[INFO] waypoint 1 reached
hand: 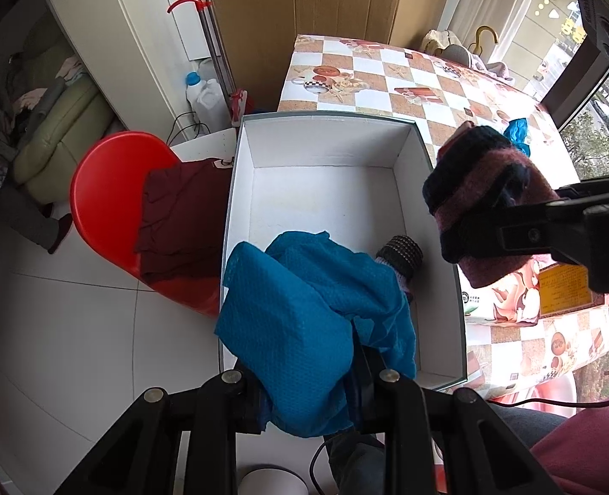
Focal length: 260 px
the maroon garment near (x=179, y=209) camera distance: 0.588 meters
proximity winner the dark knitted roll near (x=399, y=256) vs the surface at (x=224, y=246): the surface at (x=224, y=246)
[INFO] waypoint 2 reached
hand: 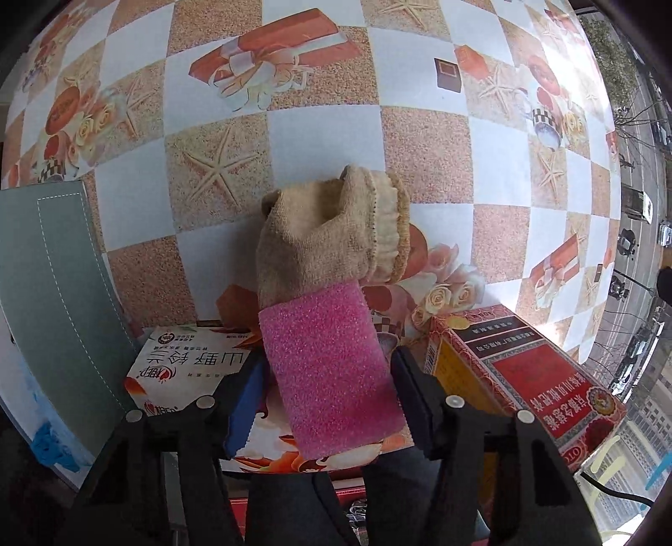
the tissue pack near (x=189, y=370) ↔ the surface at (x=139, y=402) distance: 0.042 meters
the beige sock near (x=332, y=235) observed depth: 0.099 meters
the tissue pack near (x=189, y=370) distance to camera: 0.119 meters
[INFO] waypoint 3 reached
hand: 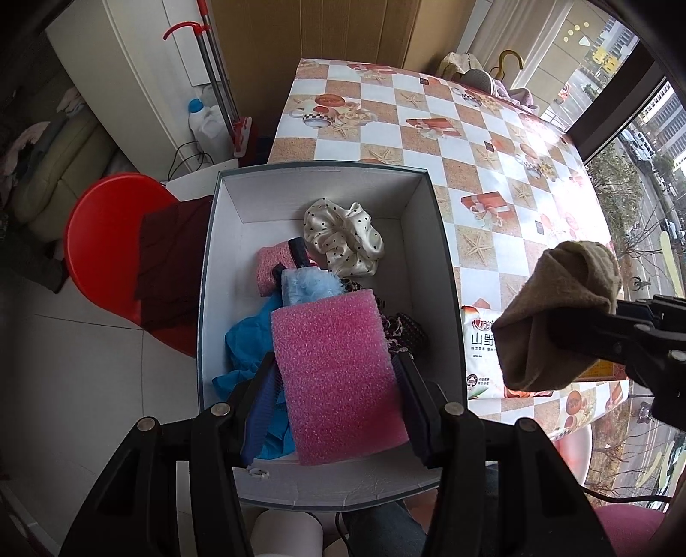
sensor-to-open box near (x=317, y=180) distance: 0.244 meters
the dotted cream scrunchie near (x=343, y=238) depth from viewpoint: 0.270 meters
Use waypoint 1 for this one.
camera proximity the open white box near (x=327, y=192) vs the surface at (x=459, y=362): the surface at (x=459, y=362)
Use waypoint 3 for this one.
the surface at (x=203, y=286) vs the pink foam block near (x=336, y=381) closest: the pink foam block near (x=336, y=381)
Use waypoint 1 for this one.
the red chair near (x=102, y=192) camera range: 0.450 meters
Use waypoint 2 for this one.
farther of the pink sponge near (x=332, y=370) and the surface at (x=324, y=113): the surface at (x=324, y=113)
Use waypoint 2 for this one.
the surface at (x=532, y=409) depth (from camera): 0.086 meters
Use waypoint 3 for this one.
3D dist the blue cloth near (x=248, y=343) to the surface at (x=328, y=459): 0.154 meters
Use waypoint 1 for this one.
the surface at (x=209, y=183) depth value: 0.612 meters
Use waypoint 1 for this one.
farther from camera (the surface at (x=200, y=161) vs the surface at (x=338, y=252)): the surface at (x=200, y=161)
